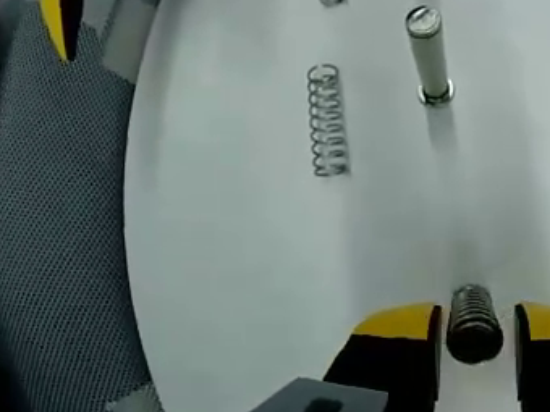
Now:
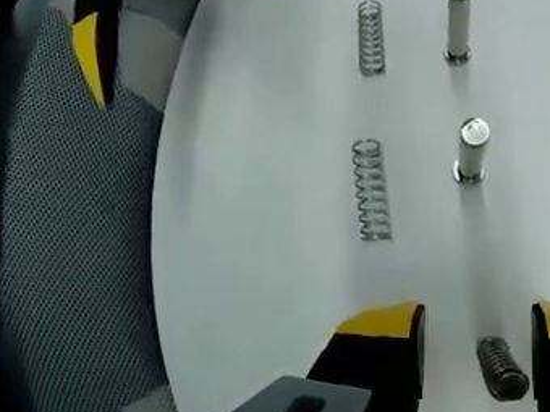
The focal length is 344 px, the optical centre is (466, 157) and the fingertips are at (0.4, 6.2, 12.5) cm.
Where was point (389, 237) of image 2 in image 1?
[347, 170]
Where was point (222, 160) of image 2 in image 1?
[188, 112]
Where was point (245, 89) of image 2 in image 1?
[215, 42]
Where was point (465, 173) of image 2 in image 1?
[430, 93]
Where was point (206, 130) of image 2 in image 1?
[177, 84]
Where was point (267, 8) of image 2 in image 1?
out of view
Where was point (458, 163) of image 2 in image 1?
[422, 84]
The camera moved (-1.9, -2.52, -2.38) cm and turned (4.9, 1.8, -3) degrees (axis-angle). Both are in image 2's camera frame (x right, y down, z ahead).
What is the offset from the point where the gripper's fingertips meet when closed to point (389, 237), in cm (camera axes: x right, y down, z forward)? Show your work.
In image 1: (347, 170)
Lens distortion: small
Corrected for the turn = (347, 170) rotated by (-4.9, -1.8, 3) degrees = (333, 193)
Shift in x = 333 - 389 = -56 px
Pixels from centre = 333 - 466 = -133 px
Depth = (focal length * move right - pixels from centre * move ahead) / shift = (344 * (-1.9) - (-133) * (-2.38)) / (-56) = (-653.6 - 316.54) / (-56) = -970.14 / (-56) = 17.3 cm
Right of the camera ≈ -4.0 cm
Down from the camera ≈ 4.2 cm
Offset = (right, down, depth) - fingertips = (-4.0, 4.2, 17.3) - (0.4, 6.2, 12.5) = (-4.4, -2.0, 4.8) cm
Between the fingers? no
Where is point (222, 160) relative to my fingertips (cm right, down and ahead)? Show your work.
In image 1: (188, 112)
Lens distortion: too large to triangulate
Depth ≈ 17.8 cm
Right of the camera ≈ -15.5 cm
Down from the camera ≈ 0.2 cm
Offset = (right, down, depth) - fingertips = (-15.5, 0.2, 17.8) - (0.4, 6.2, 12.5) = (-15.9, -6.0, 5.3) cm
Between the fingers? no
